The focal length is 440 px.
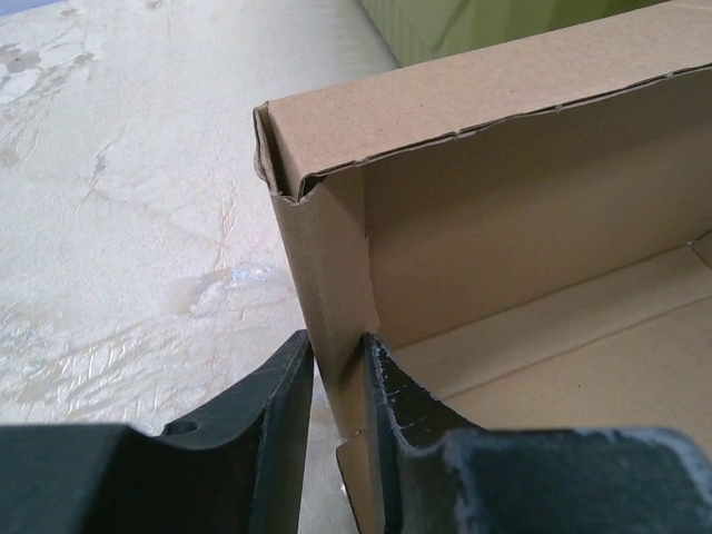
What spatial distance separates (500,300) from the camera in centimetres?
19.5

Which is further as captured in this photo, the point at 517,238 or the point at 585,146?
the point at 517,238

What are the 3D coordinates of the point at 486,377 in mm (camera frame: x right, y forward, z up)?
(54, 190, -47)

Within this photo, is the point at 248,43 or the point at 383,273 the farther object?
the point at 248,43

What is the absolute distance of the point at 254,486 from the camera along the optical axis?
0.233ft

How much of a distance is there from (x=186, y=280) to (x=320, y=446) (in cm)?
10.9

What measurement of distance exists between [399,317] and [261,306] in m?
0.075

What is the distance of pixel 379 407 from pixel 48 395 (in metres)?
0.180

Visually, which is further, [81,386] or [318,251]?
[81,386]

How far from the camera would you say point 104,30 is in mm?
355

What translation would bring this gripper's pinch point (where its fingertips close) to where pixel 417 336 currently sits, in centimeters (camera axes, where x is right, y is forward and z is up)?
(3.3, 4.6, -0.5)

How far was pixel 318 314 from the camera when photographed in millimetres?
118

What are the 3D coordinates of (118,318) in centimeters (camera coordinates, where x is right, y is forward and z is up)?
(-12.0, 21.1, -2.4)

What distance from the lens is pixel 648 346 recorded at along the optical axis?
0.642ft

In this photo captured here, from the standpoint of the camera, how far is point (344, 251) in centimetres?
11.4

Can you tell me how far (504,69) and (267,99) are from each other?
0.228 metres

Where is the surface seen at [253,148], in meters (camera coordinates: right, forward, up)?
(-0.070, 0.274, 0.077)

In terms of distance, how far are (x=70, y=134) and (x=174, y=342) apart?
18.3 centimetres

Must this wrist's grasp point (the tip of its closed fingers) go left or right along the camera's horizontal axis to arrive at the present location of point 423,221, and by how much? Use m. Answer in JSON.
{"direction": "right", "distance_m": 0.027}

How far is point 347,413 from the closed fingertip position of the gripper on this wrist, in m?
0.031

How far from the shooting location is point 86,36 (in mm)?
350

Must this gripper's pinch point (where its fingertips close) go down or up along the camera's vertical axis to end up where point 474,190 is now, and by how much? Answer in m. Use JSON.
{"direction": "up", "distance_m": 0.048}

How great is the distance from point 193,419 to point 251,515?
0.76 inches

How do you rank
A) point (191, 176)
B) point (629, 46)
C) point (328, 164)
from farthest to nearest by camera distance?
point (191, 176)
point (629, 46)
point (328, 164)

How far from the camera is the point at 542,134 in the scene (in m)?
0.120

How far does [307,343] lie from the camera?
134mm

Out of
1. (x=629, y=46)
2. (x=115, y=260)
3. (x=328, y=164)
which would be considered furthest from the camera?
(x=115, y=260)
